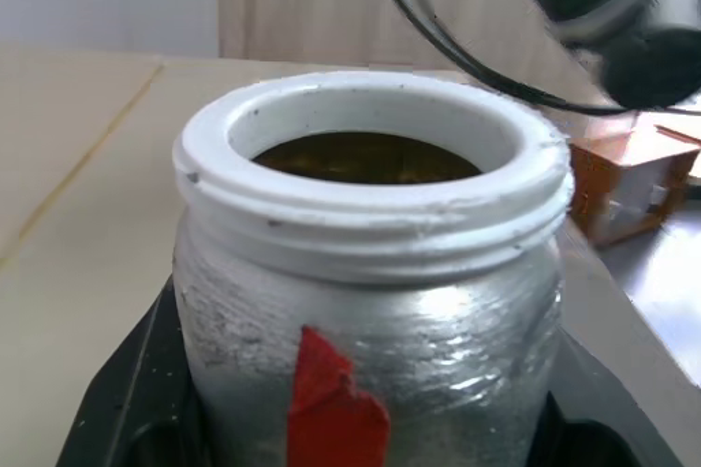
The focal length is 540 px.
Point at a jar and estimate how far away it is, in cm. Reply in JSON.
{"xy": [428, 283], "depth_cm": 5.3}
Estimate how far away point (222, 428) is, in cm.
6.2
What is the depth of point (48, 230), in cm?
34.9
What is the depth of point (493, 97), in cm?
6.6
